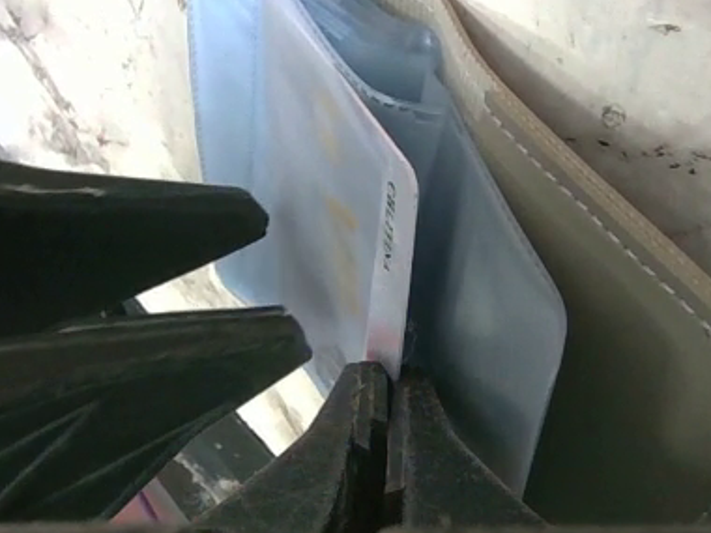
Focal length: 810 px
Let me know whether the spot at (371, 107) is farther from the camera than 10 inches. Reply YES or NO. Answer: NO
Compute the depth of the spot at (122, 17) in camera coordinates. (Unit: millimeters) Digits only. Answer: 249
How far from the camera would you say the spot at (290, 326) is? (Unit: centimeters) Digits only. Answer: 14.8
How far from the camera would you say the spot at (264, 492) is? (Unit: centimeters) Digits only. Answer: 8.7
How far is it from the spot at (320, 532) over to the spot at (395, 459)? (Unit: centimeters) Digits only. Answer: 2.5
